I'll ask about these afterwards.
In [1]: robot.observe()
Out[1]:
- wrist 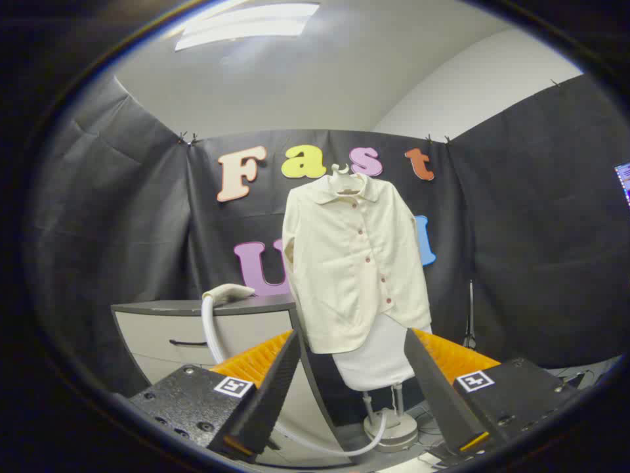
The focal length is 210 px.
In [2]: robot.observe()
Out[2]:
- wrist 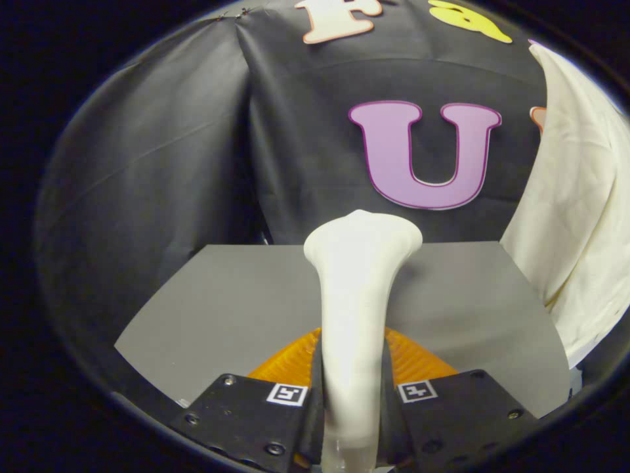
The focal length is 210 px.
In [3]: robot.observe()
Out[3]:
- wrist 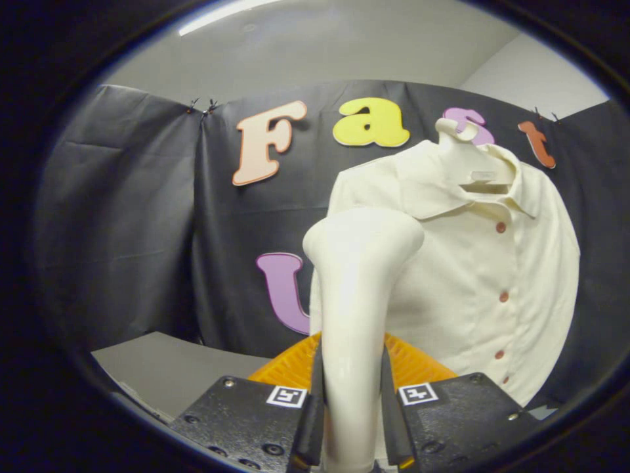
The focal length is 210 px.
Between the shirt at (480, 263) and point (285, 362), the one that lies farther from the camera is the shirt at (480, 263).
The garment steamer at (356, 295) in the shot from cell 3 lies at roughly 11 cm from the camera.
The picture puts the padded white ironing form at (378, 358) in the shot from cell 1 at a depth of 49 cm.
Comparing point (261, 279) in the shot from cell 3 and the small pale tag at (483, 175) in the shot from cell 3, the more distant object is point (261, 279) in the shot from cell 3.
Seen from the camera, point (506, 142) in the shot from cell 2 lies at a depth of 27 cm.
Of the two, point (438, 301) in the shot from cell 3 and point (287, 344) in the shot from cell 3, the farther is point (287, 344) in the shot from cell 3.
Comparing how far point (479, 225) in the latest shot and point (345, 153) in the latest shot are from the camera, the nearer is point (479, 225) in the latest shot.
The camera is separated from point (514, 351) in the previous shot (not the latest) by 10 cm.
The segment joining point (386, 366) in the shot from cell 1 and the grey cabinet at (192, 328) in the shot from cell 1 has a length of 51 cm.
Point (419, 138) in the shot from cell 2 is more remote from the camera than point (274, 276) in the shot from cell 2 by 8 cm.
